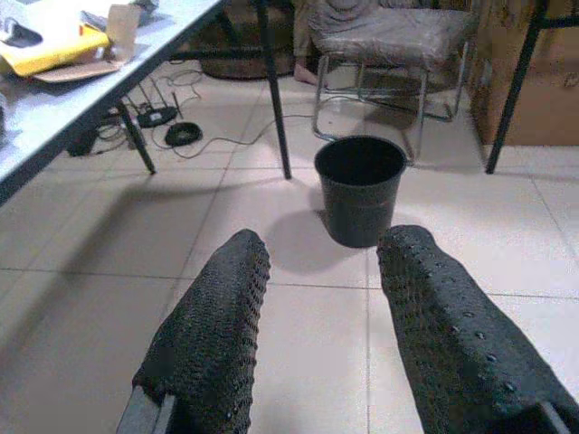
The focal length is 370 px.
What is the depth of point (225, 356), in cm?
6.0
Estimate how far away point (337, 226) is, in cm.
101.6
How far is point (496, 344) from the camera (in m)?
0.06
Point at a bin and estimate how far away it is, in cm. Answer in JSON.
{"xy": [359, 188], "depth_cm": 86.9}
